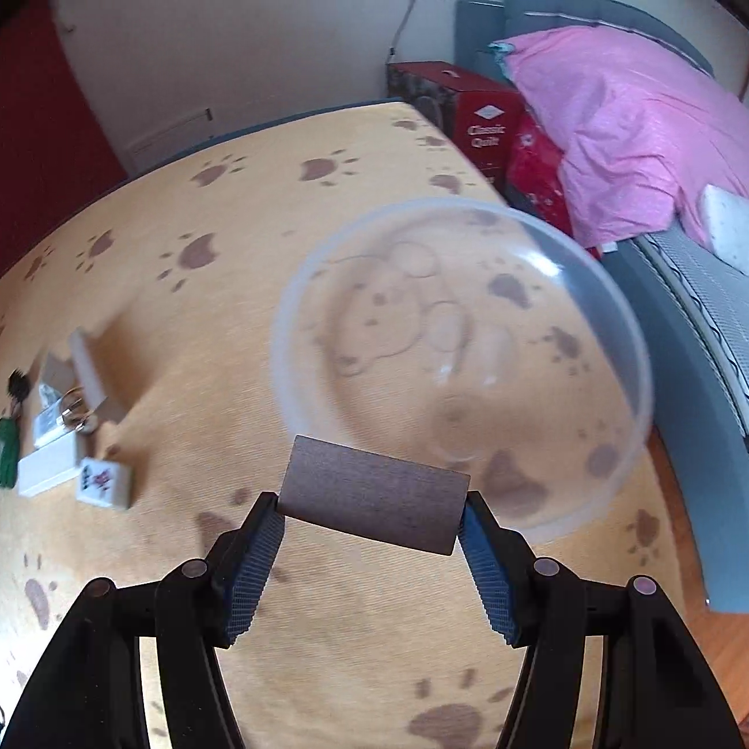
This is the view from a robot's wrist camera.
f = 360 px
* **width of the wooden block at 356,492 in scene (cm):** 3
* **estimated depth of the paw-print cloth at 369,643 (cm):** 16
* **longest extent of the wooden block at 356,492 (cm):** 6
